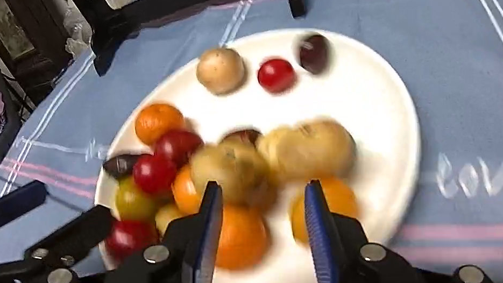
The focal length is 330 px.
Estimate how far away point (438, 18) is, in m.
0.277
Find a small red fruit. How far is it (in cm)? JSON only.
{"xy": [276, 75], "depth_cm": 27.7}
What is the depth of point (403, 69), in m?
0.257
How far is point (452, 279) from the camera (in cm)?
6.2
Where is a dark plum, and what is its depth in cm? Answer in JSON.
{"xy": [314, 52], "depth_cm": 27.1}
